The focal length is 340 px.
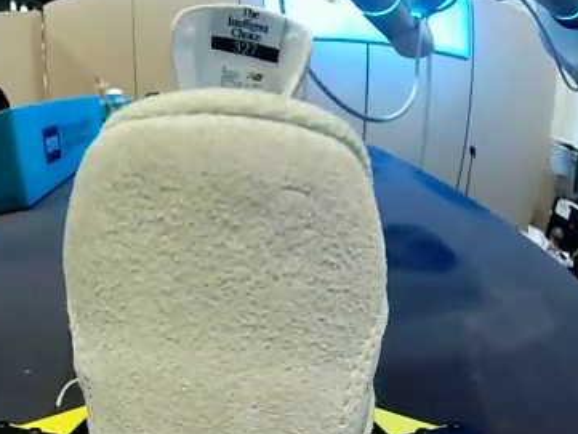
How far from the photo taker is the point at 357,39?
60.40 inches

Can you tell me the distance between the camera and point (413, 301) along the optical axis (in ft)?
0.706

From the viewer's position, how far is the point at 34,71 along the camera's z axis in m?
2.027

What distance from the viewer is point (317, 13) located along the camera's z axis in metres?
1.540

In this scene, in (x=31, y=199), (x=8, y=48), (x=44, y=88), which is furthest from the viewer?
(x=44, y=88)

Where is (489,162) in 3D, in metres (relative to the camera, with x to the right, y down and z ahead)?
(1.541, -0.482, 2.262)

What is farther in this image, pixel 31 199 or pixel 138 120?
pixel 31 199

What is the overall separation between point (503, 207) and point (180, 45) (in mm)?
2866

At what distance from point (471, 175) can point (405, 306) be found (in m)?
2.505

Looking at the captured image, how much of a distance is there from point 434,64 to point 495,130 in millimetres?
662

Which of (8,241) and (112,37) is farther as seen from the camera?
(112,37)

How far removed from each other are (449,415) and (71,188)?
1.709ft

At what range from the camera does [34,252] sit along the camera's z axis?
0.802 feet

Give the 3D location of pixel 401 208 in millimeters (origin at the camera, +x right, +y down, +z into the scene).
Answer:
(134, -13, 392)

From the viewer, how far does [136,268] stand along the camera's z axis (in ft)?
0.168

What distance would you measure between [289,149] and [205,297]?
1.09 inches

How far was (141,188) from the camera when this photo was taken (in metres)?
0.051

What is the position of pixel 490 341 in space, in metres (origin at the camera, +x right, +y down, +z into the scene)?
(0.134, 0.071, 0.180)

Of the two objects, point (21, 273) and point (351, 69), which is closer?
point (21, 273)

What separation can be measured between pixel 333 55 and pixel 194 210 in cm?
223.6

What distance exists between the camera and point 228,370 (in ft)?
0.169

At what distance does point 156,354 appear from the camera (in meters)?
0.050

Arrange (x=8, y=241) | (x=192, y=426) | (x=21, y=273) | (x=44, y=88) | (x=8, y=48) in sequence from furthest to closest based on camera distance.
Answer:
1. (x=44, y=88)
2. (x=8, y=48)
3. (x=8, y=241)
4. (x=21, y=273)
5. (x=192, y=426)
